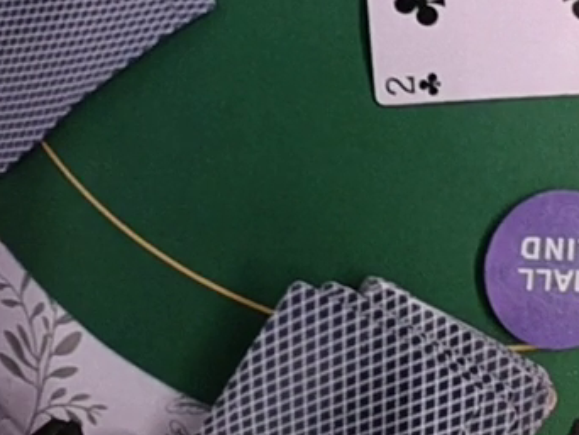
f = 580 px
* **viewer distance to the fanned deck at (361, 429):** 14.4 centimetres
* **more remote of the purple round small-blind disc at (559, 256) and the spot at (161, 207):** the spot at (161, 207)
* **the spot at (73, 313) camera distance:** 18.5 centimetres
